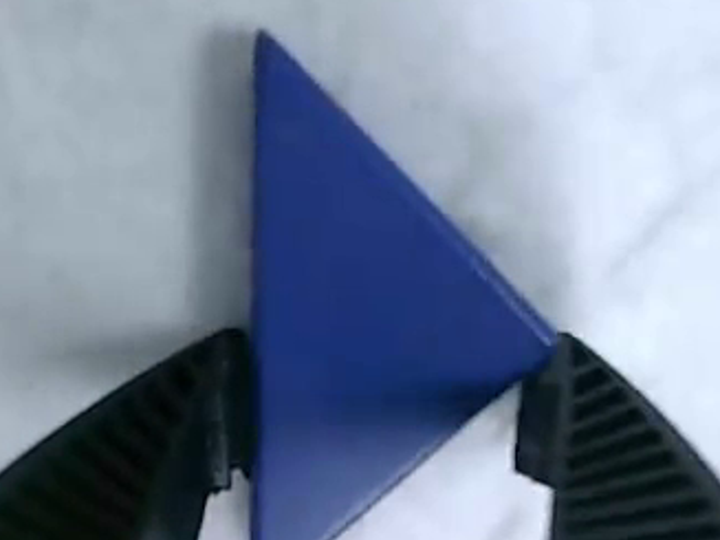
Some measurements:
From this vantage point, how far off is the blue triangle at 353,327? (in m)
About 0.113 m from the camera.

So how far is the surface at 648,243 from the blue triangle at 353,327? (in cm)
Roughly 3.7 cm in a straight line.

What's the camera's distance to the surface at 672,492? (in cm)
9.7 cm from the camera.

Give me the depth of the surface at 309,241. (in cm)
Close to 11.0 cm.

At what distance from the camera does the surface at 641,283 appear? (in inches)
About 4.8 in.

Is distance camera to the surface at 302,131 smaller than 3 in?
no

